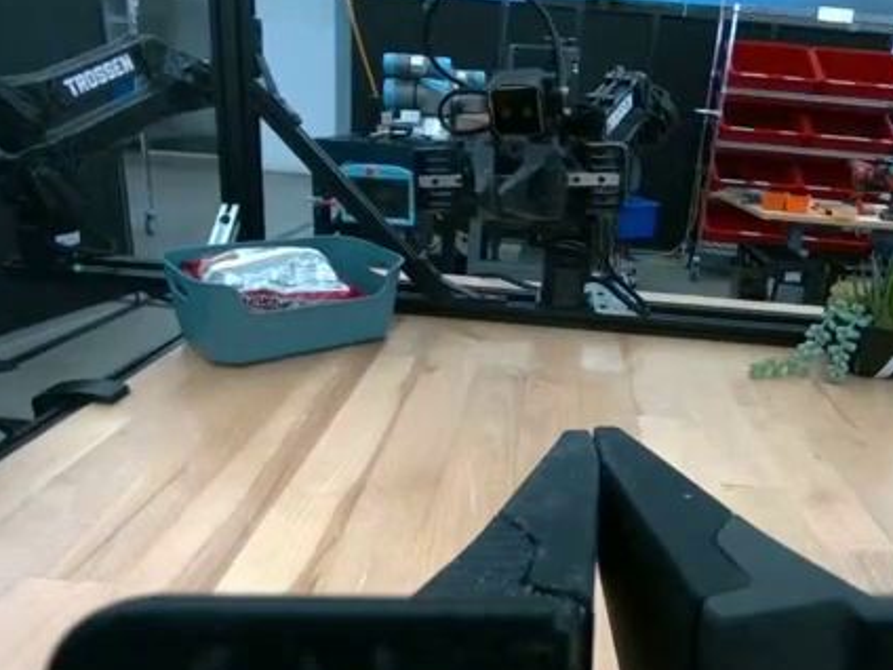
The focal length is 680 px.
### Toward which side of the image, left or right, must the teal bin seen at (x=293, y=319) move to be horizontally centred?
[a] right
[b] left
a

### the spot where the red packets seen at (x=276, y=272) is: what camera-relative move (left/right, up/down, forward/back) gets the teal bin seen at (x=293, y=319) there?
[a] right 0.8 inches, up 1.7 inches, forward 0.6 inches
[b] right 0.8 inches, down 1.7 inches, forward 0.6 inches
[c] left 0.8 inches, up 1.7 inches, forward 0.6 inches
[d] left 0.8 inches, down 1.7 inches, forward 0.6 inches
c

